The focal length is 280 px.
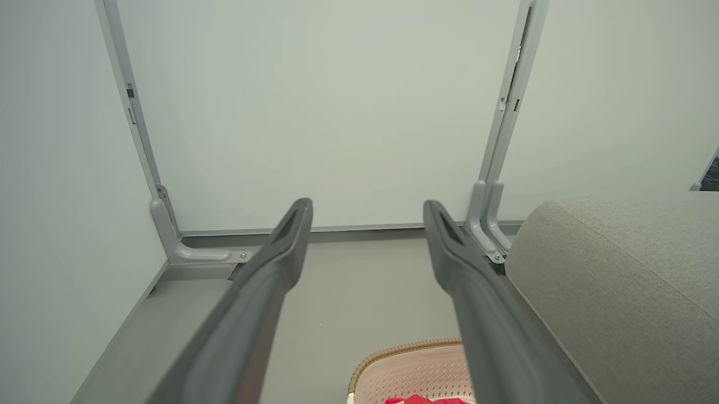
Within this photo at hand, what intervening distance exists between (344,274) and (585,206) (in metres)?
0.604

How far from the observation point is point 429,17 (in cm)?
66.7

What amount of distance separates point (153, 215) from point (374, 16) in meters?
0.704

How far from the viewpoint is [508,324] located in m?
0.061

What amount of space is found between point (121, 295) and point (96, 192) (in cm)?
21.3

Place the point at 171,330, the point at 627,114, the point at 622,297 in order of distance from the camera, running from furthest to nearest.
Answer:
1. the point at 627,114
2. the point at 171,330
3. the point at 622,297

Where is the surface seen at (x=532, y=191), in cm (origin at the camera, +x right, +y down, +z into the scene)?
(59.3, -0.9, 94.0)

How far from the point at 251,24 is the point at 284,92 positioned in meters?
0.160

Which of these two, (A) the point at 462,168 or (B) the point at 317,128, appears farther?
(A) the point at 462,168

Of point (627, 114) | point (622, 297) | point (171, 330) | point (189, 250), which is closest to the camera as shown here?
point (622, 297)

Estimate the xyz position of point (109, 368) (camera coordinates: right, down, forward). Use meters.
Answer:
(-0.521, 0.366, 0.544)

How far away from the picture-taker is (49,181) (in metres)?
0.384

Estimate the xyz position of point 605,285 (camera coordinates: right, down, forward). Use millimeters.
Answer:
(400, 150, 436)

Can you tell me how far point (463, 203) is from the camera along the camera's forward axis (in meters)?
0.928

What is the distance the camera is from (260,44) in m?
0.636

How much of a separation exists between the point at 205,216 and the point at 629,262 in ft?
3.160

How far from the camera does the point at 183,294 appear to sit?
2.367ft

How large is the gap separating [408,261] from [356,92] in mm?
527

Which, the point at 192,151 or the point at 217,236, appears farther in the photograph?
the point at 217,236

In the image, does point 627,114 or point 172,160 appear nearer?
point 172,160

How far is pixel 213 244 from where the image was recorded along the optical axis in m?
0.876

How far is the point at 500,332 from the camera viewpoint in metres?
0.061

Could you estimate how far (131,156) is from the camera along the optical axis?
57.1 centimetres
